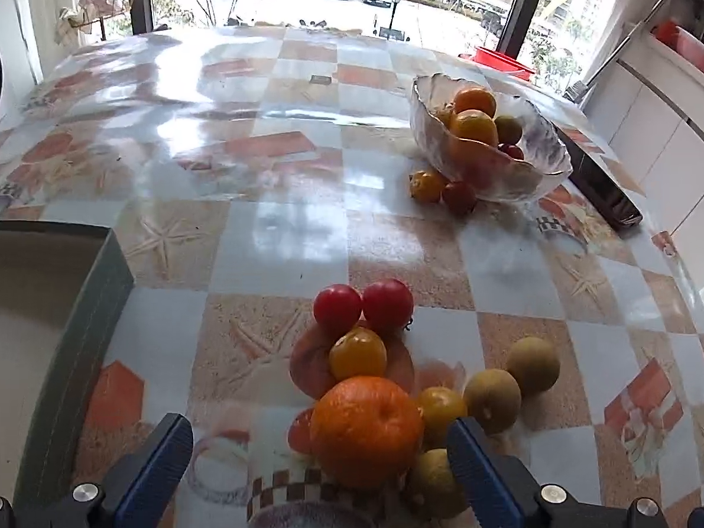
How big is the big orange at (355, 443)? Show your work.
True size ≈ 3.9 cm
Opposite edges: (329, 476), (401, 387)
Size in pixels = √((401 − 329)² + (476 − 387)²) = 114 px
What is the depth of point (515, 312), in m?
0.18
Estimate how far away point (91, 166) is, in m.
0.21
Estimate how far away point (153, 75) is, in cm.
28.9
